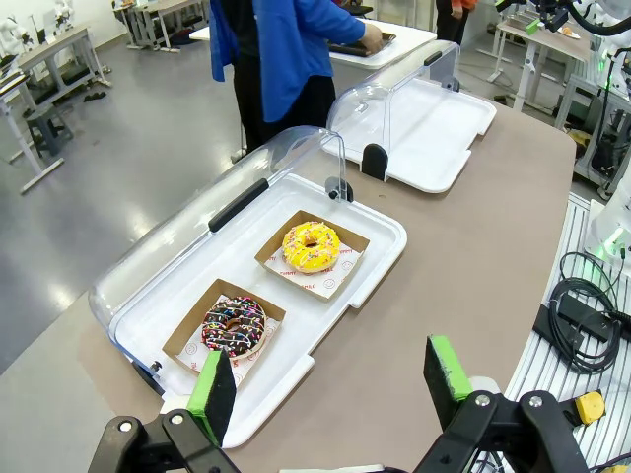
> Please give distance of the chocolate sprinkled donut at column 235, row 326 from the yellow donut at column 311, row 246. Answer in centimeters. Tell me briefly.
Looks like 18.3 cm.
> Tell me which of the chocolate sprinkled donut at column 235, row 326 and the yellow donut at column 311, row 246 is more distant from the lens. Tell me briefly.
The more distant is the yellow donut.
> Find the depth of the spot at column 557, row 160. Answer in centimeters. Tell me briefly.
75.2 cm or so.
